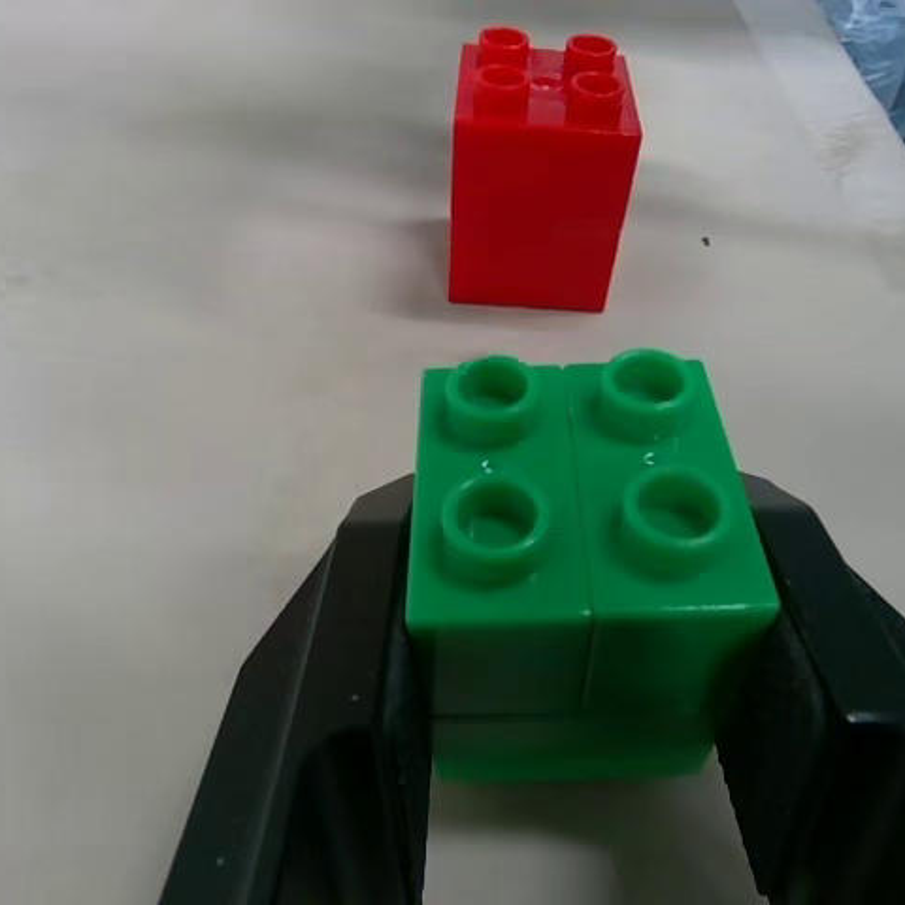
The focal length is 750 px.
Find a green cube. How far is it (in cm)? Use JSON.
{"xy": [585, 545], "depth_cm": 6.9}
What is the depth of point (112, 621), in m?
0.095
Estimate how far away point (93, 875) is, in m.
0.076
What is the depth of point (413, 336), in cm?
13.6
